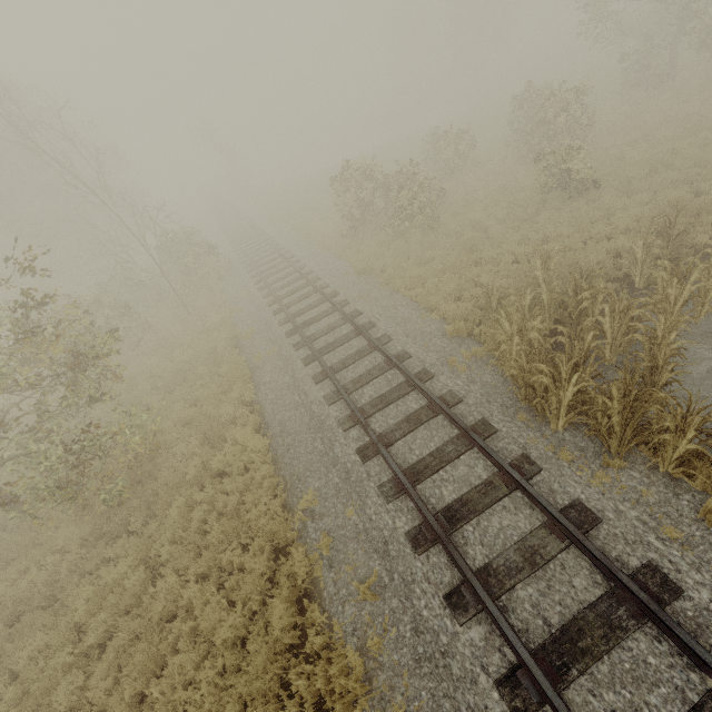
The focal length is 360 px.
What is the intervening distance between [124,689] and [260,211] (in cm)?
3169

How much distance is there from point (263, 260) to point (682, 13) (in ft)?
86.3

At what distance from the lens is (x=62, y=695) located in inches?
235

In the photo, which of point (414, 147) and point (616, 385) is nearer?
point (616, 385)

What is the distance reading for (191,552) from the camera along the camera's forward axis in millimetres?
7453

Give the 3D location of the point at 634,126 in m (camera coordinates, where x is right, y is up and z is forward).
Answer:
(12.86, 10.60, 16.42)

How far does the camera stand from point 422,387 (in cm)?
795

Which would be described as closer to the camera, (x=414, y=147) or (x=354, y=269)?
(x=354, y=269)

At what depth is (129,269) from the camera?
774 inches

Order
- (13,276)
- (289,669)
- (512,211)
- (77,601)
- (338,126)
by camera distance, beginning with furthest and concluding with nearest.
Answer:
(338,126), (13,276), (512,211), (77,601), (289,669)

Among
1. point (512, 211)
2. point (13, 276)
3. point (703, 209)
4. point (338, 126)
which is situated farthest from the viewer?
point (338, 126)

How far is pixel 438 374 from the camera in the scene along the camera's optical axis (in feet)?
27.6

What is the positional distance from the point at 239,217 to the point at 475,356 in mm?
28538

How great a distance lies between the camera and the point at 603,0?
19047mm

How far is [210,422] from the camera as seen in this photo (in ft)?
34.6

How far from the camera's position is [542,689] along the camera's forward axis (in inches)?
158

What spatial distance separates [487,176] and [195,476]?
771 inches

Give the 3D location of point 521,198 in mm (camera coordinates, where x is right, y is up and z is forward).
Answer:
(6903, 6578, 14875)

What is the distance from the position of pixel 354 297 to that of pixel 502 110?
26.5 m

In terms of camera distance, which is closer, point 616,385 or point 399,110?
point 616,385
